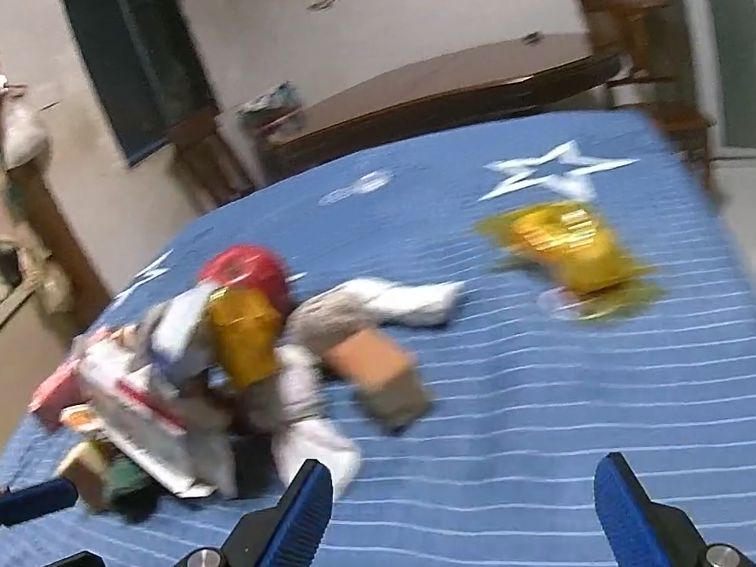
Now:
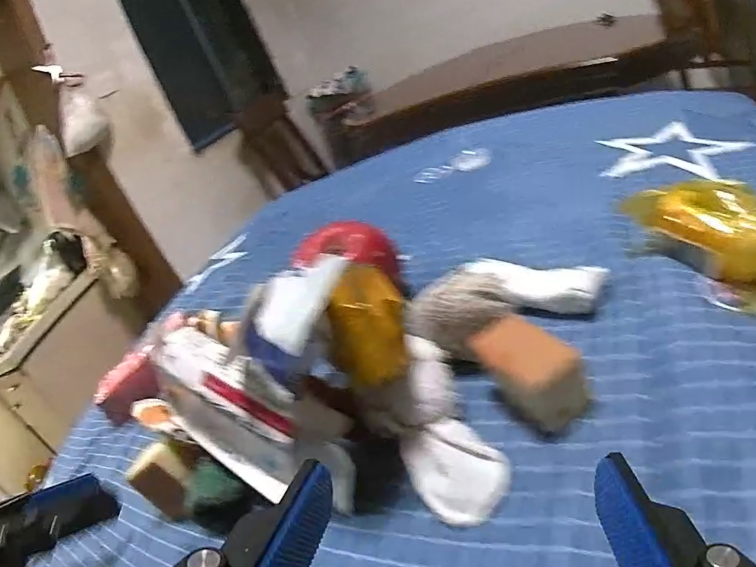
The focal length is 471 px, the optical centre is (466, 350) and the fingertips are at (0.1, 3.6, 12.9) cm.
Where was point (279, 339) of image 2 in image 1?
[167, 351]
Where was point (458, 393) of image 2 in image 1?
[323, 395]
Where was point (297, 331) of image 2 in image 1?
[179, 344]
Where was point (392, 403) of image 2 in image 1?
[266, 404]
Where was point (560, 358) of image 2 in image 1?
[397, 365]
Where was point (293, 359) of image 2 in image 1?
[180, 367]
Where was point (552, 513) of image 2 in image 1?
[389, 494]
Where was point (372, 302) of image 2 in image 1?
[245, 319]
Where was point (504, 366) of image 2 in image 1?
[357, 372]
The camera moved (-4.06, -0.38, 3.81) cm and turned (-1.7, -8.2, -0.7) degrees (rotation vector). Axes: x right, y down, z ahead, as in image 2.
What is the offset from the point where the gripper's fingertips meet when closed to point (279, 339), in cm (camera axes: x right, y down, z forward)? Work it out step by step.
Match in image 1: (167, 351)
Lens distortion: too large to triangulate
Depth by eye ≈ 16.9 cm
Right of the camera ≈ -7.1 cm
Down from the camera ≈ -0.4 cm
Offset = (right, down, depth) − fingertips = (-7.1, -0.4, 16.9) − (0.1, 3.6, 12.9) = (-7.2, -4.0, 4.0) cm
Between the fingers? no
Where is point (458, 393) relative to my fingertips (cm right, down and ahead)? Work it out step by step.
Match in image 1: (323, 395)
Lens distortion: too large to triangulate
Depth by eye ≈ 24.5 cm
Right of the camera = (x − centre x) × depth ÷ focal length = (458 − 466) × 24.5 ÷ 471 = -0.4 cm
Down from the camera = (y − centre y) × depth ÷ focal length = (393 − 350) × 24.5 ÷ 471 = 2.2 cm
Offset = (right, down, depth) − fingertips = (-0.4, 2.2, 24.5) − (0.1, 3.6, 12.9) = (-0.5, -1.4, 11.6) cm
Between the fingers? no
